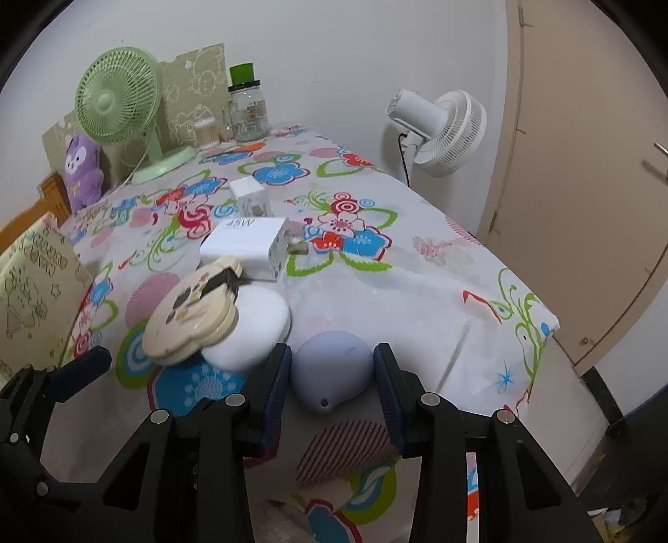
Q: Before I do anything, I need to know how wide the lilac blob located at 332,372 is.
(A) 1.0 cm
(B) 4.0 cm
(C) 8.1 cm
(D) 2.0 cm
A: (B)
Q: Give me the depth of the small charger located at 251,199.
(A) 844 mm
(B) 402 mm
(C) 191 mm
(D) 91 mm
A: (C)
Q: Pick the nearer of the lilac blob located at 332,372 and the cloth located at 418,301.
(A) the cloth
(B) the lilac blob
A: (B)
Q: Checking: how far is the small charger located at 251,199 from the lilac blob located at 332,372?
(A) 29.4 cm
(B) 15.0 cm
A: (B)
